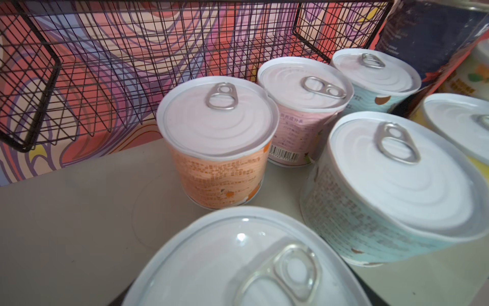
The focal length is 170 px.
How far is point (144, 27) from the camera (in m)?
0.263
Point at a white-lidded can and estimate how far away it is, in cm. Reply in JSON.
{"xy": [394, 195], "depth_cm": 8.0}
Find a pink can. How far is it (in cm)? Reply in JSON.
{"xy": [309, 89], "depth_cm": 13.0}
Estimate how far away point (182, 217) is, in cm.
12.7
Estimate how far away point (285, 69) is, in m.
0.149
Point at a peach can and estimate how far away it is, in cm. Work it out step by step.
Position in the image: (218, 114)
Opposite edges: (172, 159), (278, 117)
Span in pixels = √((278 - 172)² + (159 - 117)²) = 114 px
Actual span ≈ 6.8 cm
Distance from the camera = focal length · actual span / span in pixels = 170 · 6.8 / 114 = 10.1 cm
